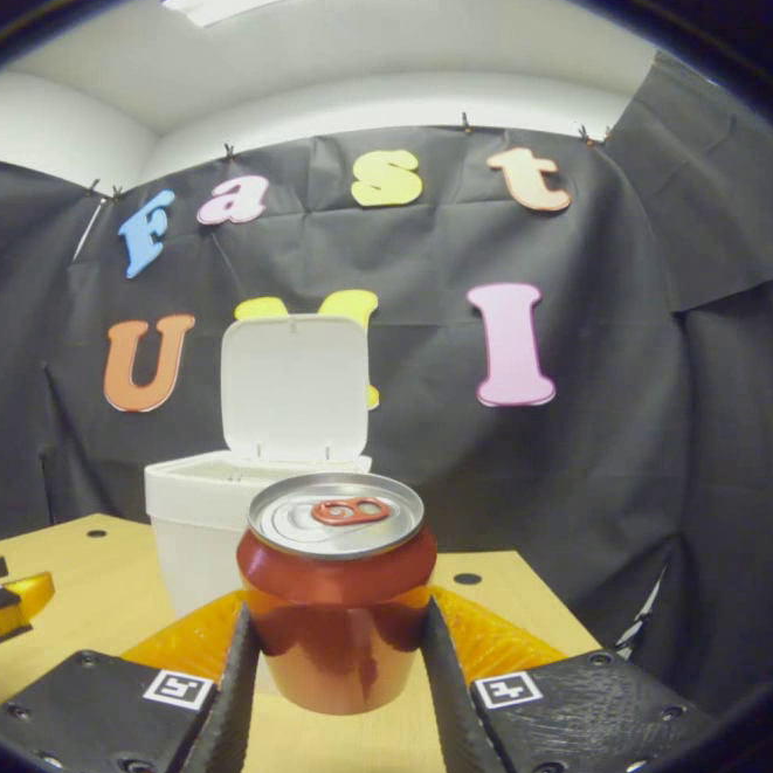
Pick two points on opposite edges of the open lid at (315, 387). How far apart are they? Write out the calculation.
Actual size ≈ 19.0 cm
Endpoints: (221, 391), (368, 386)
Size in the image = √((368 − 221)² + (391 − 386)²) = 147 px
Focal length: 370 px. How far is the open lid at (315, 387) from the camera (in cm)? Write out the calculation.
Depth = focal length × actual size / size in the image = 370 × 19.0 / 147 = 47.8 cm
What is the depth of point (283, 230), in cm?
85.5
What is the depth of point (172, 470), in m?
0.32
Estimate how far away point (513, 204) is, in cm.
70.2
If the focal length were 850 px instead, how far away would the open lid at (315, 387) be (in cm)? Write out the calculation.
Depth = focal length × actual size / size in the image = 850 × 19.0 / 147 = 109.9 cm
